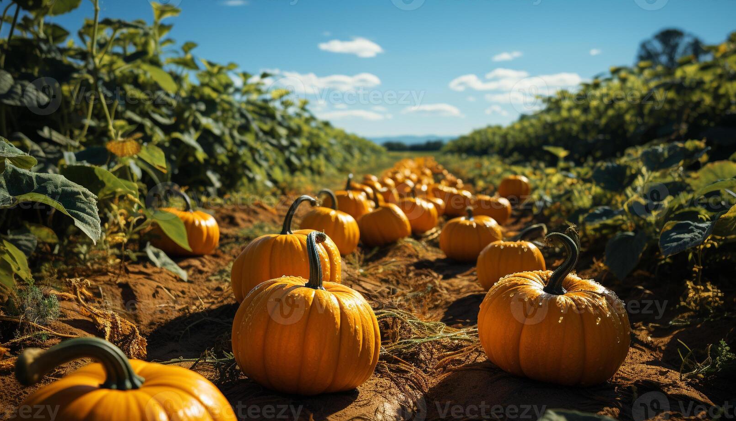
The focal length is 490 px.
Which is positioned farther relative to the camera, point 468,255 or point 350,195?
point 350,195

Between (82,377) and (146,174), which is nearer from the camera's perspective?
(82,377)

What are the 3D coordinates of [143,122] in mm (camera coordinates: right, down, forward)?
(-2297, -901, 5048)

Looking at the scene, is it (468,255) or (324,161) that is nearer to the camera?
(468,255)

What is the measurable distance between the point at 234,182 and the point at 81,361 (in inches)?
228

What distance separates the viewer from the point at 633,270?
4149 mm

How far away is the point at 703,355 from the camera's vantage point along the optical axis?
2740mm

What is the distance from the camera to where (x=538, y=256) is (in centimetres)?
402

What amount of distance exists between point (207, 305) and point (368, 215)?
258cm

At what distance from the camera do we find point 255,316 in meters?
2.22

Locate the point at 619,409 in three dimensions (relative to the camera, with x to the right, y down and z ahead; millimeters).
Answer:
(1058, 839, 2048)

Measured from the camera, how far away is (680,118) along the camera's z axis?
26.9 ft

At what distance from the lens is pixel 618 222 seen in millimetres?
4480

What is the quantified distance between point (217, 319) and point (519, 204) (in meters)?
6.43

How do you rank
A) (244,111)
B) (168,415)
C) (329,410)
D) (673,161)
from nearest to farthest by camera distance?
(168,415) < (329,410) < (673,161) < (244,111)

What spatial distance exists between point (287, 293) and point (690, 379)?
6.67 feet

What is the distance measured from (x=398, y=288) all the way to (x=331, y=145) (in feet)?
42.2

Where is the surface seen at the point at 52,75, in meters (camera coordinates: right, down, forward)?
(-2.60, -1.11, 4.09)

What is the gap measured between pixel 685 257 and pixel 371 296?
99.3 inches

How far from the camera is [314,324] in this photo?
7.09ft

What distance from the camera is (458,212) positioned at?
7.69m

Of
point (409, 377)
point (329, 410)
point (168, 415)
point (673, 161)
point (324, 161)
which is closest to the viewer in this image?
point (168, 415)

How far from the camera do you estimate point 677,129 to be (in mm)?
7943
